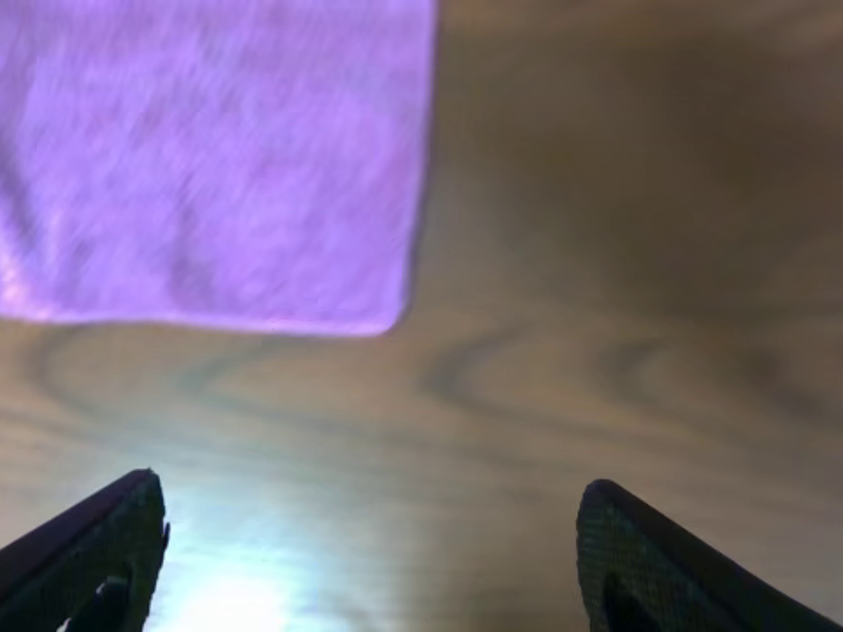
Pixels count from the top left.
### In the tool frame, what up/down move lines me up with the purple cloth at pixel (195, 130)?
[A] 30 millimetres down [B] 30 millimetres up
B

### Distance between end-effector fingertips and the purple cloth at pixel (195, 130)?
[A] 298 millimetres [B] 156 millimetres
A

